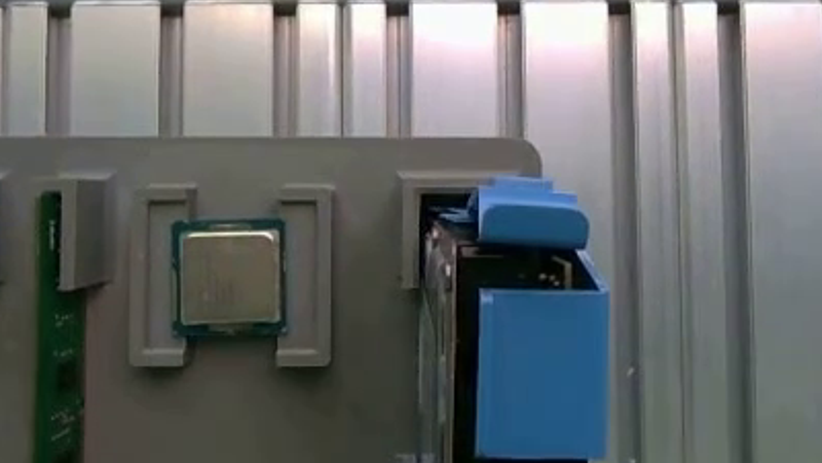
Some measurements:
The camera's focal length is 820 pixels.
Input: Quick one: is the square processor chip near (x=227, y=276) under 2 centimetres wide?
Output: no
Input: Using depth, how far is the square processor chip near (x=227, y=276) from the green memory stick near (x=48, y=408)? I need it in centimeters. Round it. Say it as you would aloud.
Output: seven centimetres
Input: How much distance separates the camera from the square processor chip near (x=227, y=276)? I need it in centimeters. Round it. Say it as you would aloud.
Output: twenty-six centimetres
